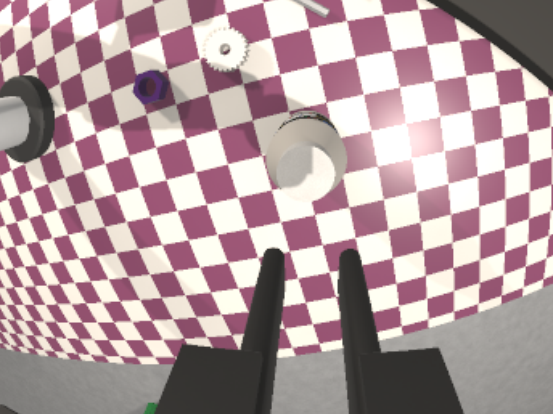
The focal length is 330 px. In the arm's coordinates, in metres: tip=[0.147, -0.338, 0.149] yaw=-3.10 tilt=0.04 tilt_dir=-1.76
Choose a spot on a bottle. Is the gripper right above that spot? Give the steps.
Bottle: pixel (306, 161)
Where the gripper would land: (311, 196)
Error right in the image ≈ -0.002 m
Error up in the image ≈ 0.018 m
Image right, in the arm's axes = (cos(yaw), sin(yaw)) = (cos(-3.10), sin(-3.10)) = (-0.999, -0.042)
Image up, in the arm's axes = (-sin(yaw), cos(yaw)) = (0.042, -0.999)
Move = error right × image right + error up × image up = -0.002 × (-0.999, -0.042) + 0.018 × (0.042, -0.999) = (0.003, -0.018) m
Goal = tip + move = (0.147, -0.338) + (0.003, -0.018) = (0.150, -0.356) m
Length of the move = √(0.003² + (-0.018)²) = 0.018 m
Lined up (within 0.02 m)? 0.018 < 0.02, so yes
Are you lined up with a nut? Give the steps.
Nut: pixel (142, 87)
Where the gripper would land: (311, 196)
Error right in the image ≈ -0.142 m
Error up in the image ≈ 0.059 m
Image right, in the arm's axes = (cos(yaw), sin(yaw)) = (cos(-3.10), sin(-3.10)) = (-0.999, -0.042)
Image up, in the arm's axes = (-sin(yaw), cos(yaw)) = (0.042, -0.999)
Move = error right × image right + error up × image up = -0.142 × (-0.999, -0.042) + 0.059 × (0.042, -0.999) = (0.144, -0.053) m
Goal = tip + move = (0.147, -0.338) + (0.144, -0.053) = (0.291, -0.391) m
Length of the move = √(0.144² + (-0.053)²) = 0.153 m
Lined up (within 0.02 m)? 0.153 ≥ 0.02, so no
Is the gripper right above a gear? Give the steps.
Gear: pixel (219, 47)
Where the gripper would land: (311, 196)
Error right in the image ≈ -0.070 m
Error up in the image ≈ 0.086 m
Image right, in the arm's axes = (cos(yaw), sin(yaw)) = (cos(-3.10), sin(-3.10)) = (-0.999, -0.042)
Image up, in the arm's axes = (-sin(yaw), cos(yaw)) = (0.042, -0.999)
Move = error right × image right + error up × image up = -0.070 × (-0.999, -0.042) + 0.086 × (0.042, -0.999) = (0.074, -0.083) m
Goal = tip + move = (0.147, -0.338) + (0.074, -0.083) = (0.221, -0.421) m
Length of the move = √(0.074² + (-0.083)²) = 0.111 m
Lined up (within 0.02 m)? 0.111 ≥ 0.02, so no
